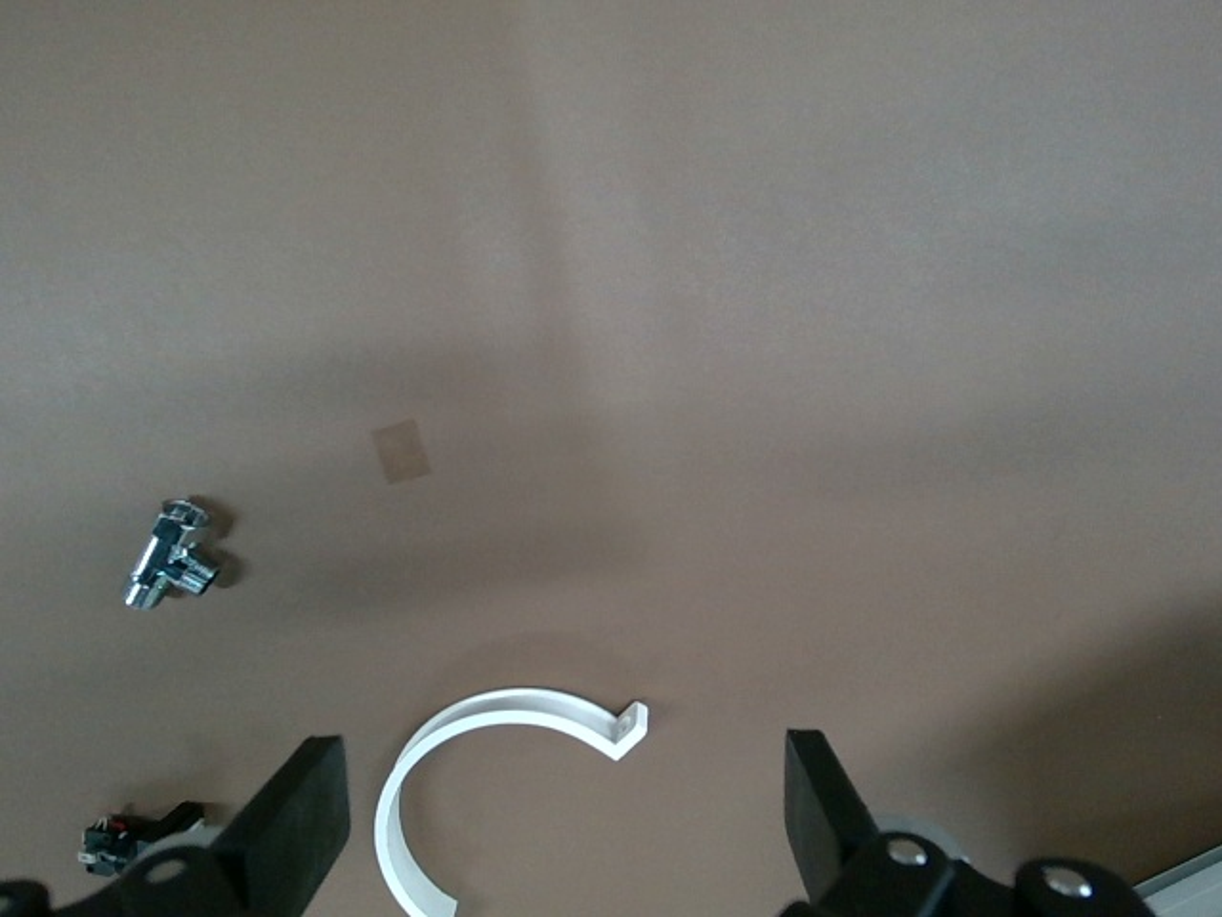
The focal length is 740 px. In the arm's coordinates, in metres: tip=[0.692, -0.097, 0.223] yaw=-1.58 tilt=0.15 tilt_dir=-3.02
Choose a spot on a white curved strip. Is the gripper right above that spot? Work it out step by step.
White curved strip: pixel (501, 709)
Spot straight below the gripper: (588, 481)
Gap right in the picture ≈ -0.050 m
Gap up in the picture ≈ -0.123 m
Picture right, in the arm's axes = (cos(yaw), sin(yaw)) = (cos(-1.58), sin(-1.58)) = (-0.009, -1.000)
Picture up, in the arm's axes = (-sin(yaw), cos(yaw)) = (1.000, -0.009)
Move = gap right × picture right + gap up × picture up = -0.050 × (-0.009, -1.000) + (-0.123) × (1.000, -0.009) = (-0.123, 0.051) m
Target = tip + move = (0.692, -0.097) + (-0.123, 0.051) = (0.569, -0.046) m
Distance to move = √((-0.123)² + 0.051²) = 0.133 m
Lined up (within 0.02 m)? 0.133 ≥ 0.02, so no
